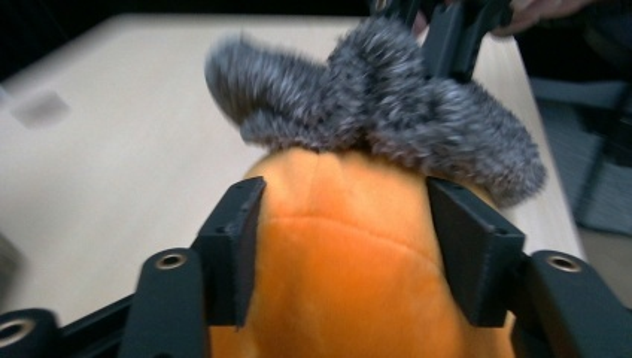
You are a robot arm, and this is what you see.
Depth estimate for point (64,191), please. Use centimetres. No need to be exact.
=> 27 cm
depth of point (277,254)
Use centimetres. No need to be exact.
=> 8 cm
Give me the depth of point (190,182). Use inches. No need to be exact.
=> 10 in
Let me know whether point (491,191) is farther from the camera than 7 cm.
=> yes
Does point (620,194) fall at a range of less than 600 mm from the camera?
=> no
